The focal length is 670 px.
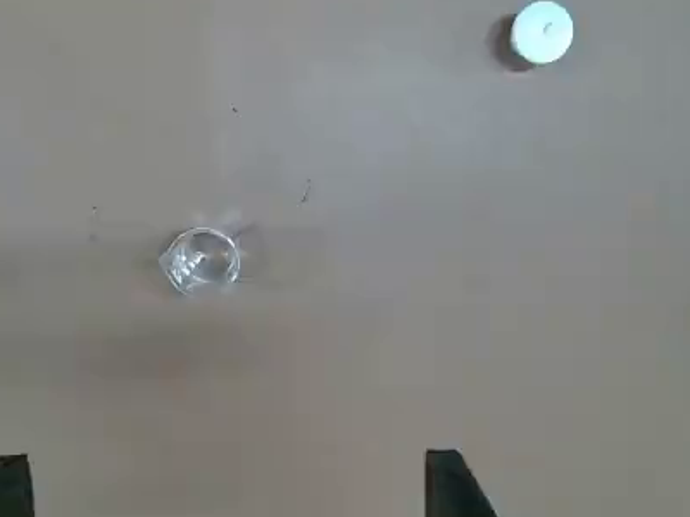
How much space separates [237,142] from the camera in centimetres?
59.4

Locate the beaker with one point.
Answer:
(200, 257)

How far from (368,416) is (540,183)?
0.882 feet

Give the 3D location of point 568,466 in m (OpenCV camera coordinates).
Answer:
(0.211, 0.198, 0.673)

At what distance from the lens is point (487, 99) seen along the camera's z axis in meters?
0.613

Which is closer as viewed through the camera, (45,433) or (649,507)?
(45,433)

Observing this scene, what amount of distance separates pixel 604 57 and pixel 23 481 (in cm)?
61.4

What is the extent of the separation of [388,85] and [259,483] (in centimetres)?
39.3

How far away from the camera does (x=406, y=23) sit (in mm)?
595

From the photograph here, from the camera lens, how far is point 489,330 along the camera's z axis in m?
0.645

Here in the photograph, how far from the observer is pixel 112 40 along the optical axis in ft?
1.866

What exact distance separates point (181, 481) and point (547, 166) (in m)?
0.452

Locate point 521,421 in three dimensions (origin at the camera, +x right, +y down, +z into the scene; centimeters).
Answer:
(16.5, 15.3, 66.2)

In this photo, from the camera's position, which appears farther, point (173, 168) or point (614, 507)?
point (614, 507)

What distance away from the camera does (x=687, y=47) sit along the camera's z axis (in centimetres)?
62.4

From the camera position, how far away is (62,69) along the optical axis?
1.862 ft

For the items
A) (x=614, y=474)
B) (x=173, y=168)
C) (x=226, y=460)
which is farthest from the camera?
(x=614, y=474)

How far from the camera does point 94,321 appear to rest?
23.76 inches
